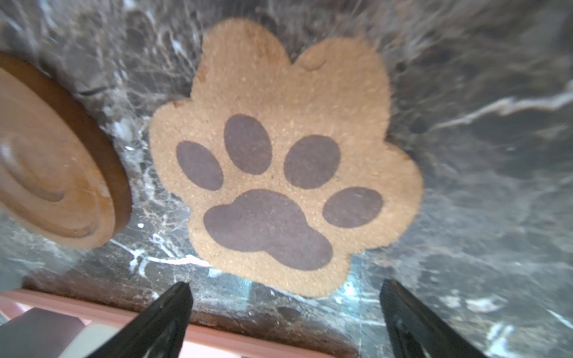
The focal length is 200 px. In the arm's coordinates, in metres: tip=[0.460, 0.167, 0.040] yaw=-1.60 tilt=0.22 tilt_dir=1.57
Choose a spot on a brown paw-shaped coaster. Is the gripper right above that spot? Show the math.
Brown paw-shaped coaster: at (271, 152)
Going straight down, the gripper lands at: (290, 262)
Gap right in the picture: about -0.009 m
Gap up in the picture: about 0.060 m
Picture right, in the arm's axes = (cos(yaw), sin(yaw)) = (cos(-1.60), sin(-1.60)) = (-0.029, -1.000)
Picture up, in the arm's axes = (-sin(yaw), cos(yaw)) = (1.000, -0.029)
Move = gap right * picture right + gap up * picture up = -0.009 * (-0.029, -1.000) + 0.060 * (1.000, -0.029) = (0.060, 0.007) m
Target = tip + move = (0.460, 0.167) + (0.060, 0.007) = (0.520, 0.174) m
Length of the move = sqrt(0.060^2 + 0.007^2) = 0.060 m
Lined up (within 0.02 m)? 0.060 >= 0.02, so no
